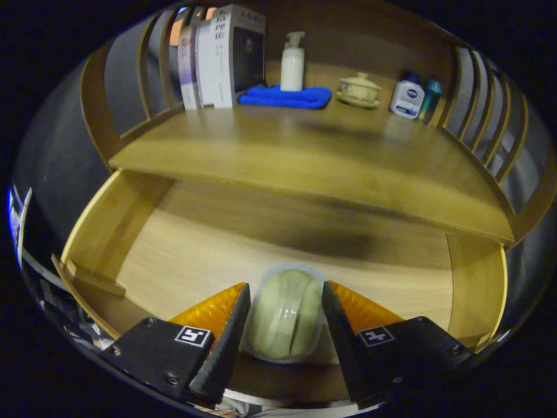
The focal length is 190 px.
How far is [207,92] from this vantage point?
0.240 metres

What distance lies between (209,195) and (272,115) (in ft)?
0.540

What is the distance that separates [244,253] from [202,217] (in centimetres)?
8.9

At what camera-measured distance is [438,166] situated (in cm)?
15.0

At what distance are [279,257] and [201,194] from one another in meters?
0.168

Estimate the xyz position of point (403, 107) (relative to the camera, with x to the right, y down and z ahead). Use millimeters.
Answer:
(252, -244, 259)

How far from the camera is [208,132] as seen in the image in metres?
0.191

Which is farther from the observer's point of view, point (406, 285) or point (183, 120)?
point (183, 120)

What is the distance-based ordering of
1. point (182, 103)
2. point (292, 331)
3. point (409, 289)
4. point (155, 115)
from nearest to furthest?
point (292, 331), point (409, 289), point (155, 115), point (182, 103)

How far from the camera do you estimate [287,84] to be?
286 millimetres

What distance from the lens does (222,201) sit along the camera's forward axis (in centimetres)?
26.7

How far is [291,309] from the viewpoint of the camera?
0.115m

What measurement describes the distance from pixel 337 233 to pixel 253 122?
19.1cm

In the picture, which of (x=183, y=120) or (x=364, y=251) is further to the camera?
(x=183, y=120)

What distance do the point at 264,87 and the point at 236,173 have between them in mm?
283

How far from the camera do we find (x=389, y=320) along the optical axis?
0.223 feet

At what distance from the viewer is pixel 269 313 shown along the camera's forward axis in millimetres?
113

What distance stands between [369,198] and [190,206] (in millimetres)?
244

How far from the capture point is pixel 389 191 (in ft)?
0.388

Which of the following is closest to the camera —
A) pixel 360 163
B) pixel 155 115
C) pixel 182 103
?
pixel 360 163

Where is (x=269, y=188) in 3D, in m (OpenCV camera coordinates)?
(-0.006, -0.016, 0.126)

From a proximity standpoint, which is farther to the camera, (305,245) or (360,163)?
(305,245)

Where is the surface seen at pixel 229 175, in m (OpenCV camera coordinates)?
(-0.036, -0.028, 0.132)
